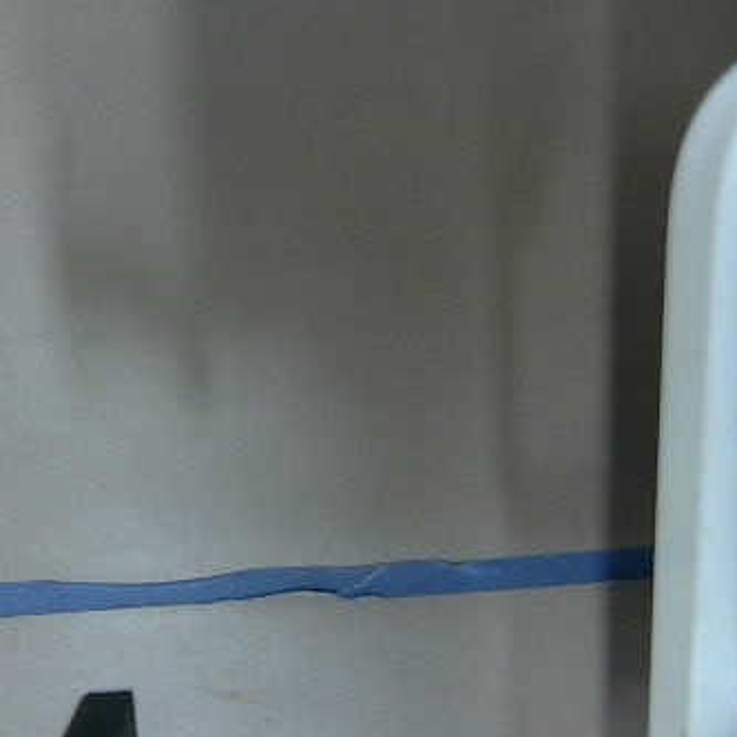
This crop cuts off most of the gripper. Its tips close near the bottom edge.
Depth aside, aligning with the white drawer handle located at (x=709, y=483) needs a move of 41 millimeters to the right and 41 millimeters up.
